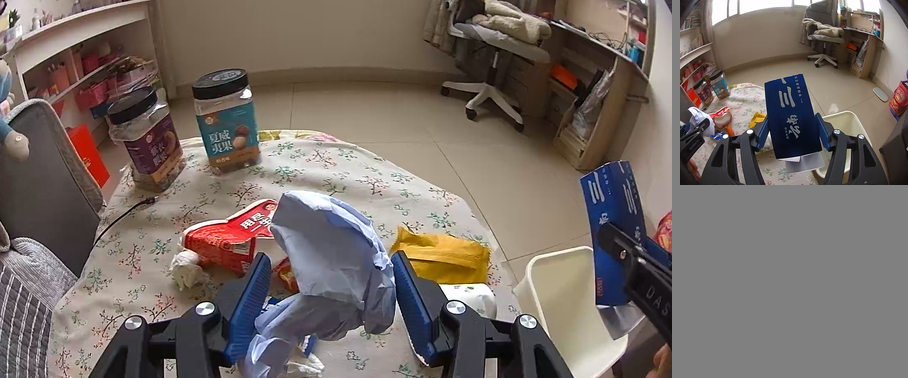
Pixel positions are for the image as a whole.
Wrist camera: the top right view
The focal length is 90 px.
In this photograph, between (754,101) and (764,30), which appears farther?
(764,30)

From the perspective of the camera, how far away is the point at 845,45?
1.275 metres

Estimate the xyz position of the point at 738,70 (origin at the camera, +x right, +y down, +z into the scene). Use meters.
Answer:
(-1.056, -0.437, 1.406)

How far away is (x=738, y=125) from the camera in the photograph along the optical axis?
0.282 m

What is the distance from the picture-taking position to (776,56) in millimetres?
1514

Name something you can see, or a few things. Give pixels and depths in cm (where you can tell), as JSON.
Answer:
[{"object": "dark blue carton", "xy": [792, 115], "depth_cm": 9.8}, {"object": "cream waste bin", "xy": [855, 128], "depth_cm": 27.8}, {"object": "red bag", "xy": [899, 99]}]

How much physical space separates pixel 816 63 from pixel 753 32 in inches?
46.35

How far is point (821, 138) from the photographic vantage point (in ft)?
0.276

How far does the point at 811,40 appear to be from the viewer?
136.2 cm

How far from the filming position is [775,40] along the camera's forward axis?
52.38 inches

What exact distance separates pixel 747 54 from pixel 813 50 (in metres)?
1.271

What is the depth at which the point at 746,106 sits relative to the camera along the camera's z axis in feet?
1.175

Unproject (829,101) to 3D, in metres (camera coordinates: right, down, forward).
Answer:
(0.308, 0.074, 0.727)

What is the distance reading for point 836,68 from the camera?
125.2 cm

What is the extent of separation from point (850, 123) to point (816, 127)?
32.2 centimetres

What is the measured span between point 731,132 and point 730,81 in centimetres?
118.3

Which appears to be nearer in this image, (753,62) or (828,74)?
(828,74)
